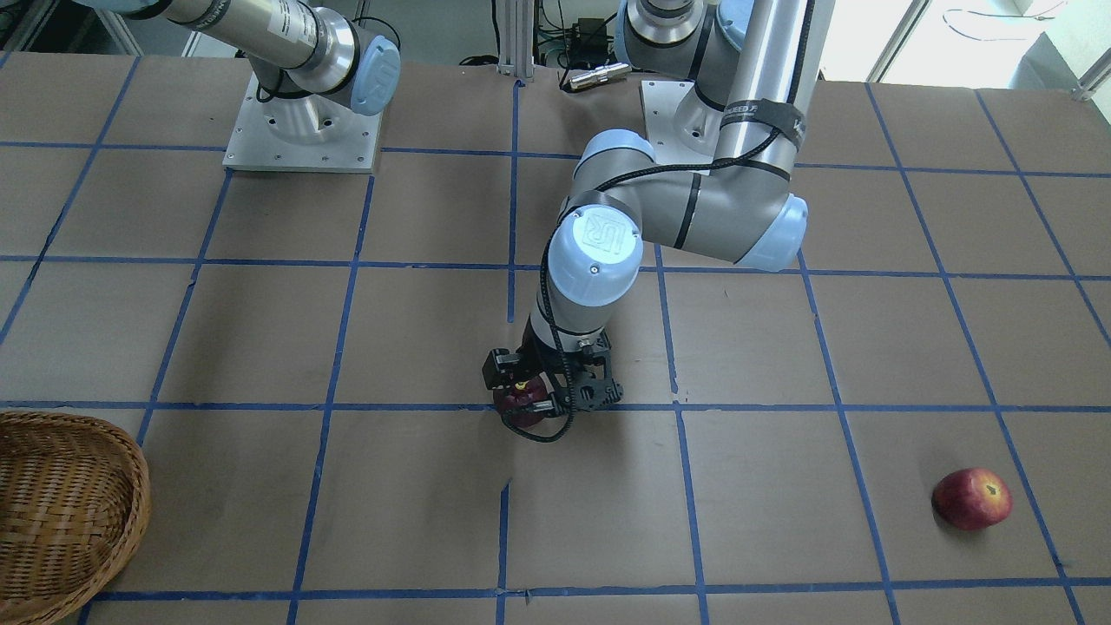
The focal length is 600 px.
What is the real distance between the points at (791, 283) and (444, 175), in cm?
61.1
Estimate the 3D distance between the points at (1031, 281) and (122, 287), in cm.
144.6
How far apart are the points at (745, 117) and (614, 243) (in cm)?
18.3
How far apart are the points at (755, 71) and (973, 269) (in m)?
0.688
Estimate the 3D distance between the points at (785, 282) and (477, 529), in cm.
61.3
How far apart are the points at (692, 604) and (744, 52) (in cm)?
62.5
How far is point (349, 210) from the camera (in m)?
1.013
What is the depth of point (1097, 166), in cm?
114.7
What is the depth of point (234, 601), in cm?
71.6
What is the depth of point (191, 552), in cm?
74.1
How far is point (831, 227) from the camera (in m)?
1.041
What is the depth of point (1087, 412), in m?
0.894
